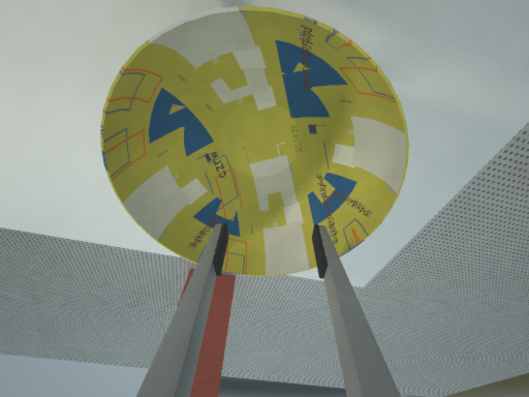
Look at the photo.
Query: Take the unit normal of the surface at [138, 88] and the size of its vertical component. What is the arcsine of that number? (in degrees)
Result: 14
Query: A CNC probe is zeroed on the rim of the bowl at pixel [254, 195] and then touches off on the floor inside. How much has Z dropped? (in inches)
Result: 3
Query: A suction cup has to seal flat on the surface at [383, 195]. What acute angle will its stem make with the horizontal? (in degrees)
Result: 7
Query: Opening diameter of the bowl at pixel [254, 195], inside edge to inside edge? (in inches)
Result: 7
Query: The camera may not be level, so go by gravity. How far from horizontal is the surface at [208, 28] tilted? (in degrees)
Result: 76
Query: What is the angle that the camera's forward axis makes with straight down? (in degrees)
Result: 38
